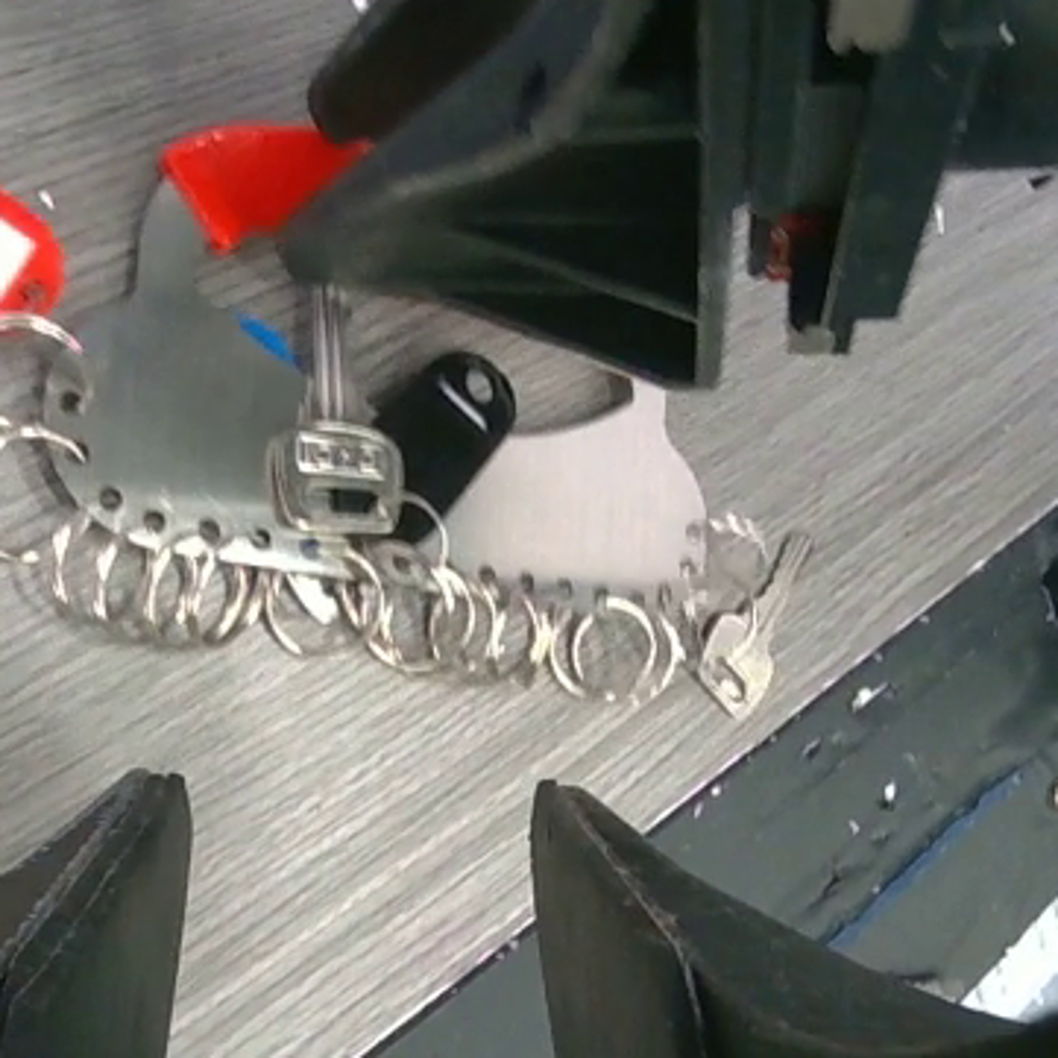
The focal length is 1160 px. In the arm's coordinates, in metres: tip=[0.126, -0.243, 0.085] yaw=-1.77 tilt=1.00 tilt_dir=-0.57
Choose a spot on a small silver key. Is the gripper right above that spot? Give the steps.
Small silver key: at (737, 672)
Spot straight below the gripper: (166, 774)
Offset right in the image ~ 0.146 m
Offset up in the image ~ 0.020 m
Image right, in the arm's axes = (cos(yaw), sin(yaw)) = (cos(-1.77), sin(-1.77)) = (-0.198, -0.980)
Image up, in the arm's axes = (-sin(yaw), cos(yaw)) = (0.980, -0.198)
Move = offset right * image right + offset up * image up = 0.146 * (-0.198, -0.980) + 0.020 * (0.980, -0.198) = (-0.009, -0.147) m
Target = tip + move = (0.126, -0.243) + (-0.009, -0.147) = (0.117, -0.390) m
Length of the move = sqrt((-0.009)**2 + (-0.147)**2) = 0.147 m
Lined up (within 0.02 m)? 0.147 >= 0.02, so no
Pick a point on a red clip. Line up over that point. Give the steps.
Red clip: at (247, 177)
Spot straight below the gripper: (166, 774)
Offset right in the image ~ 0.012 m
Offset up in the image ~ 0.109 m
Image right, in the arm's axes = (cos(yaw), sin(yaw)) = (cos(-1.77), sin(-1.77)) = (-0.198, -0.980)
Image up, in the arm's axes = (-sin(yaw), cos(yaw)) = (0.980, -0.198)
Move = offset right * image right + offset up * image up = 0.012 * (-0.198, -0.980) + 0.109 * (0.980, -0.198) = (0.104, -0.033) m
Target = tip + move = (0.126, -0.243) + (0.104, -0.033) = (0.230, -0.276) m
Length of the move = sqrt(0.104**2 + (-0.033)**2) = 0.109 m
Lined up to begin with (within 0.02 m)? 0.109 >= 0.02, so no
